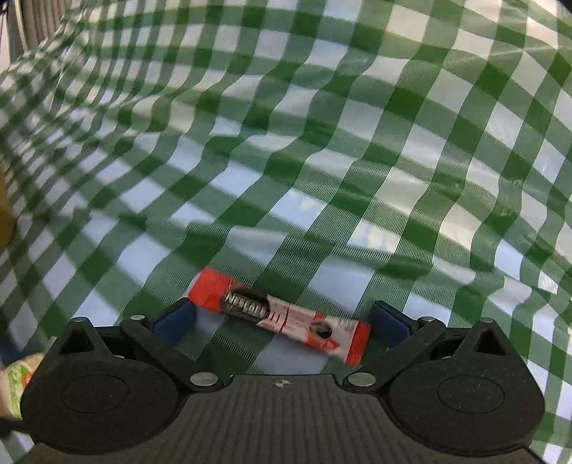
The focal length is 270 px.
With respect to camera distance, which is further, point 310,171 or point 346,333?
point 310,171

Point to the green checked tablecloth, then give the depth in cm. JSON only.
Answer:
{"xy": [322, 143], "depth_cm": 22.1}

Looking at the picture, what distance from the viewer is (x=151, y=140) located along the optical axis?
0.253 meters

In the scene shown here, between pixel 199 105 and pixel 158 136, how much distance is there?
5.6 cm

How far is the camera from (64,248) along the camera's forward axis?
0.569 ft

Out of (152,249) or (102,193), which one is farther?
(102,193)

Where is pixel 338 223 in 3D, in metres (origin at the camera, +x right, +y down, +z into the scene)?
(0.039, -0.010, 0.190)

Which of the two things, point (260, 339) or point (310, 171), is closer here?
point (260, 339)

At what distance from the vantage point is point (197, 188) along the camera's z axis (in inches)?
8.36

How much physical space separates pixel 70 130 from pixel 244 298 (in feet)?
1.334

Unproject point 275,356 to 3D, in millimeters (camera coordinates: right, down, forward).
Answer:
(-4, 64, 135)

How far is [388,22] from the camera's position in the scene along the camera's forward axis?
0.536 ft

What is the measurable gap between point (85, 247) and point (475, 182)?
0.331 m

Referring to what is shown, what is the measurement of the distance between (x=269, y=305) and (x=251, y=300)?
11 mm

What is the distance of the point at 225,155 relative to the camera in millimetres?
233

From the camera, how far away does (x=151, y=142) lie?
9.93 inches

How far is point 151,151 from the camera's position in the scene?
0.800 ft

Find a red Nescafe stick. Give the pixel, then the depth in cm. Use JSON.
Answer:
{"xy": [279, 314], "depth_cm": 14.5}

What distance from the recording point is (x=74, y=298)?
0.149 m

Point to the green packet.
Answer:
[14,386]
